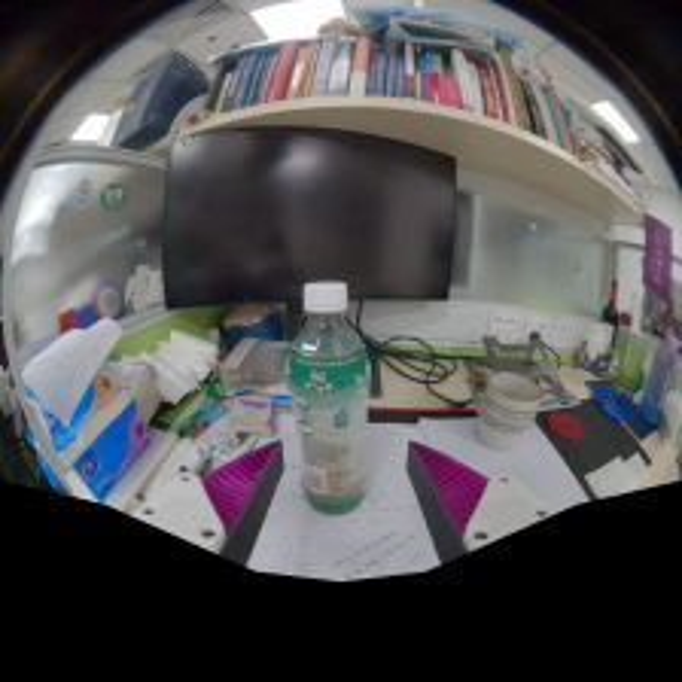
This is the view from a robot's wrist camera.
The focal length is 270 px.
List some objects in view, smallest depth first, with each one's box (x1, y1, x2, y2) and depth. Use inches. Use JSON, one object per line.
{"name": "clear plastic bottle", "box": [286, 283, 371, 515], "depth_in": 6.6}
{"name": "white paper sheet", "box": [250, 414, 438, 582], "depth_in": 7.7}
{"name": "white paper sheet", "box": [420, 417, 588, 515], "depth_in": 10.0}
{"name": "black computer monitor", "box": [161, 128, 457, 308], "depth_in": 15.2}

